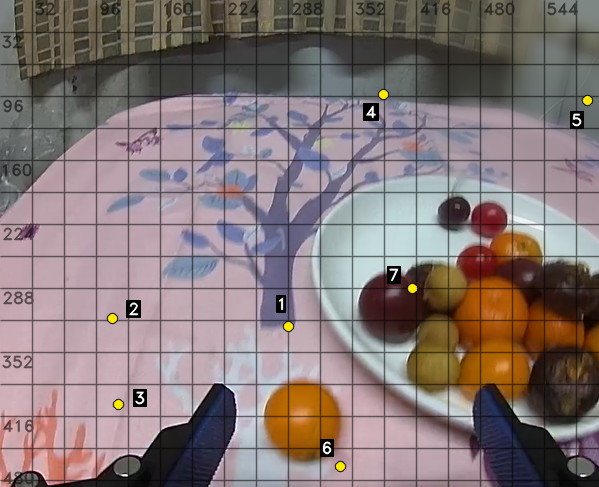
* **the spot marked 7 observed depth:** 0.202 m
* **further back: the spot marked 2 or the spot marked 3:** The spot marked 2
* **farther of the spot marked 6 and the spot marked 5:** The spot marked 5
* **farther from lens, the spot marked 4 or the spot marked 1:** The spot marked 4
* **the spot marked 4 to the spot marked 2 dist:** 0.956 m
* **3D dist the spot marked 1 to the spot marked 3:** 0.116 m
